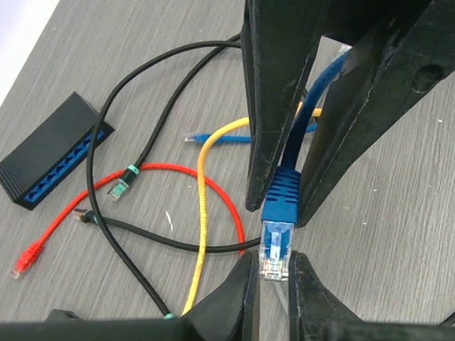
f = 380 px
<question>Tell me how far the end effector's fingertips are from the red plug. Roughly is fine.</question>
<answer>Approximately 392 mm</answer>
